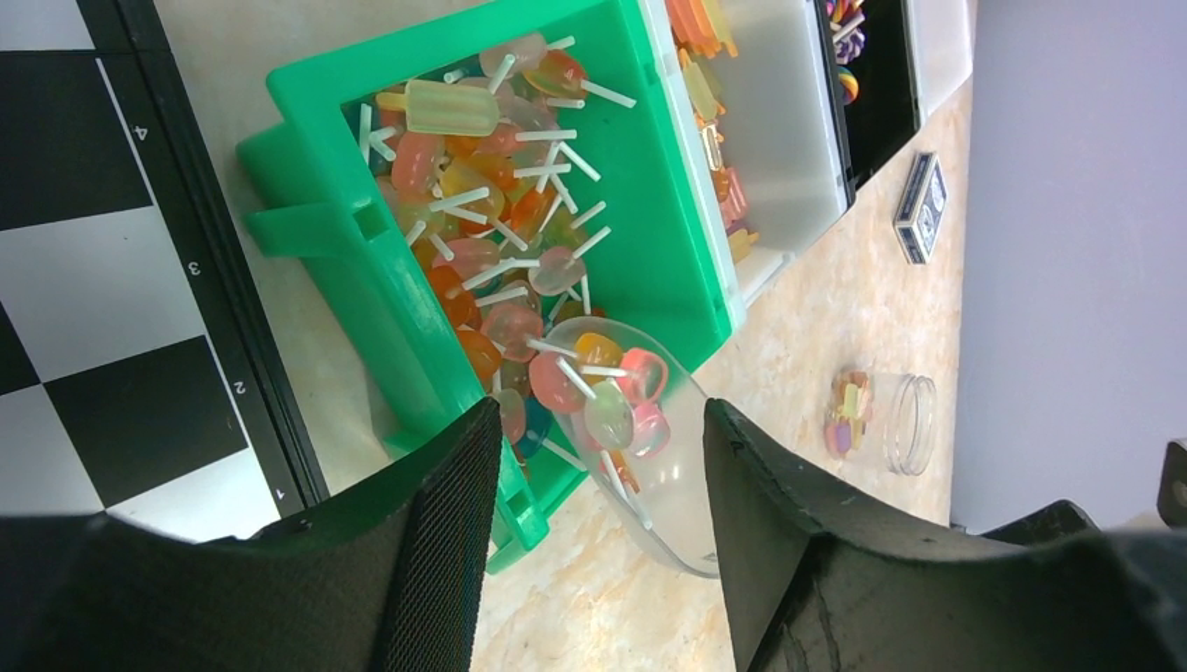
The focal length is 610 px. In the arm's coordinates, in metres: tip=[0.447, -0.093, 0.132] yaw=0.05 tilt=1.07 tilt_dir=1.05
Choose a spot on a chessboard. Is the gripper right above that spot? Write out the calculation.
Chessboard: at (154, 437)
Spot straight below the gripper: (418, 382)
Offset right in the image ≈ -0.078 m
Offset up in the image ≈ -0.009 m
Image right, in the arm's axes = (cos(yaw), sin(yaw)) = (cos(0.05), sin(0.05)) = (0.999, 0.050)
Image up, in the arm's axes = (-sin(yaw), cos(yaw)) = (-0.050, 0.999)
Move = offset right · image right + offset up · image up = -0.078 · (0.999, 0.050) + (-0.009) · (-0.050, 0.999) = (-0.077, -0.013) m
Goal = tip + move = (0.447, -0.093) + (-0.077, -0.013) = (0.370, -0.106) m
Distance to move = √((-0.077)² + (-0.013)²) = 0.078 m
Lined up (within 0.02 m)? 0.078 ≥ 0.02, so no
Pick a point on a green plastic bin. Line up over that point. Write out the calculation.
Green plastic bin: at (328, 224)
Spot straight below the gripper: (418, 382)
Offset right in the image ≈ -0.050 m
Offset up in the image ≈ 0.046 m
Image right, in the arm's axes = (cos(yaw), sin(yaw)) = (cos(0.05), sin(0.05)) = (0.999, 0.050)
Image up, in the arm's axes = (-sin(yaw), cos(yaw)) = (-0.050, 0.999)
Move = offset right · image right + offset up · image up = -0.050 · (0.999, 0.050) + 0.046 · (-0.050, 0.999) = (-0.052, 0.043) m
Goal = tip + move = (0.447, -0.093) + (-0.052, 0.043) = (0.395, -0.050) m
Distance to move = √((-0.052)² + 0.043²) = 0.067 m
Lined up before moving (within 0.02 m)? 0.067 ≥ 0.02, so no
